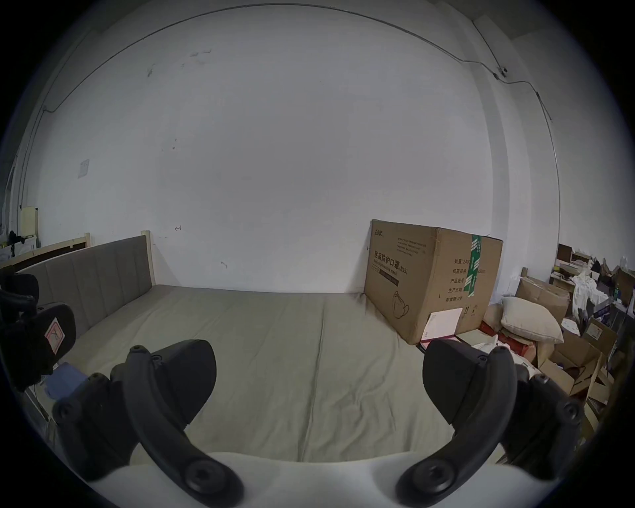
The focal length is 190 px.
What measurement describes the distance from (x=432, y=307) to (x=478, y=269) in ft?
0.997

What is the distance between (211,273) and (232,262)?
0.172 m

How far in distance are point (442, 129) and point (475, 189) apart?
0.614m

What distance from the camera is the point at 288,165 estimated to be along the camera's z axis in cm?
102.4

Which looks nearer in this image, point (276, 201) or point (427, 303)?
point (427, 303)

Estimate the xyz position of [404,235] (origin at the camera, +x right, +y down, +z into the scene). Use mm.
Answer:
(405, -88, 808)

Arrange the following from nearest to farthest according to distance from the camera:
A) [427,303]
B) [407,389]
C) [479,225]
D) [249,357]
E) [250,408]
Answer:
1. [250,408]
2. [407,389]
3. [249,357]
4. [427,303]
5. [479,225]

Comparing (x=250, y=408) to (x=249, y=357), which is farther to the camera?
(x=249, y=357)

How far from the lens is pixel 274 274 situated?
1145 millimetres

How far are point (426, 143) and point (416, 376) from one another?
4.770ft

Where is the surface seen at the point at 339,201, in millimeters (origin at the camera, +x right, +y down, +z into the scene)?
(135, -324, 1114)

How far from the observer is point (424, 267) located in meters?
0.655

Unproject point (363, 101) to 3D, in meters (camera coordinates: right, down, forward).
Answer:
(0.316, -1.039, 0.976)

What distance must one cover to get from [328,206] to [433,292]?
0.755 metres

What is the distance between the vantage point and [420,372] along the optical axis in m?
0.505

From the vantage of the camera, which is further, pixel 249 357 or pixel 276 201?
pixel 276 201

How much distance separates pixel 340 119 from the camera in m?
0.995

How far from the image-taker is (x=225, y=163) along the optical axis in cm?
96.3

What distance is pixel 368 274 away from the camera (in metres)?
1.199

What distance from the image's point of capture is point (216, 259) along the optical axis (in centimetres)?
107.3

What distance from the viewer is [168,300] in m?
0.831

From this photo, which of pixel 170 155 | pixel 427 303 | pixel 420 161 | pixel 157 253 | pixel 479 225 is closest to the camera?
pixel 427 303

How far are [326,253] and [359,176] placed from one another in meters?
0.535
